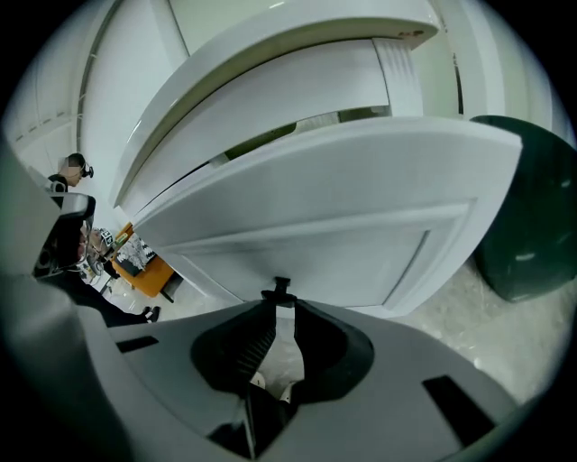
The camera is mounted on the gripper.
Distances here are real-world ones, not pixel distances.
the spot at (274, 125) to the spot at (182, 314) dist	1149 millimetres
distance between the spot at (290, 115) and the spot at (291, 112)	4 millimetres
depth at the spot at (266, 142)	193 millimetres
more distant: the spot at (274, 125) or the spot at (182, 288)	The spot at (182, 288)
